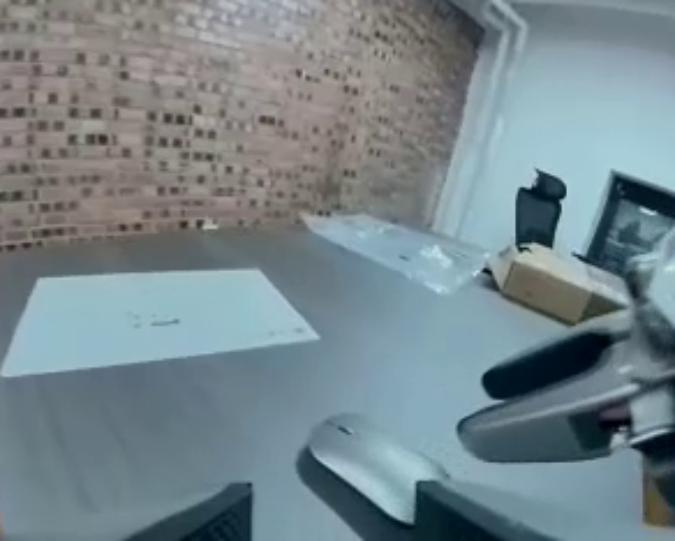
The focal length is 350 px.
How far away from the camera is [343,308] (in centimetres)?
48.5

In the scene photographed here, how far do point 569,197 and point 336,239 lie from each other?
102.43 inches

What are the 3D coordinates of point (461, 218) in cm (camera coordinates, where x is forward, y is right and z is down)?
(304.6, 110.3, -48.2)

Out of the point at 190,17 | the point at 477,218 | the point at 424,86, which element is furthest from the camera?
the point at 477,218

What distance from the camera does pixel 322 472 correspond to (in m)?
0.219

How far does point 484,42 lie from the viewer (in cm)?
285.9

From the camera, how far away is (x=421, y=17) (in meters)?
2.356

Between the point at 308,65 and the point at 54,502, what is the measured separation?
7.473 feet

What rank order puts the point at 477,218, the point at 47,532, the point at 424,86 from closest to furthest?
the point at 47,532
the point at 424,86
the point at 477,218

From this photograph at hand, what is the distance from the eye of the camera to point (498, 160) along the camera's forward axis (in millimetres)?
2870

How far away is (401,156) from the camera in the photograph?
9.119 feet

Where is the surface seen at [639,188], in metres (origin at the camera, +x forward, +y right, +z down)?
(2.193, 2.295, -0.698)

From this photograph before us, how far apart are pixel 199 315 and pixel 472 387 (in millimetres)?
324

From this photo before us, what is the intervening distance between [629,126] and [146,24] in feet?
10.316

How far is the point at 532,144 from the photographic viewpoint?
266.6 centimetres

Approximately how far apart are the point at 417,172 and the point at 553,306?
2.533m

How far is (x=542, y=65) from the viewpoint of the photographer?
8.223ft

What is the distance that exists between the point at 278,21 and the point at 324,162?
0.910 metres

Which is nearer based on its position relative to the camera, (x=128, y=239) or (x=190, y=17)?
(x=128, y=239)

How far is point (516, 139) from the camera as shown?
274.6cm

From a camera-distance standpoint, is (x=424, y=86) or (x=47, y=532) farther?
(x=424, y=86)

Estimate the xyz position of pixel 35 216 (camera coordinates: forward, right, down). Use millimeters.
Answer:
(1321, -1385, -293)

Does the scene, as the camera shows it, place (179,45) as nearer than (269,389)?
No
